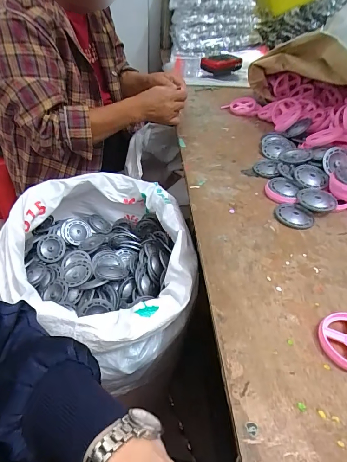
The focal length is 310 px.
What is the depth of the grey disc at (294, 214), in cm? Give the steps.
Opposite edges: (276, 207), (313, 225)
Physical size ≈ 6.4 cm
Size in the image = √((313 − 276)² + (225 − 207)²) = 41 px
Depth = focal length × physical size / size in the image = 310 × 6.4 / 41 = 48.4 cm
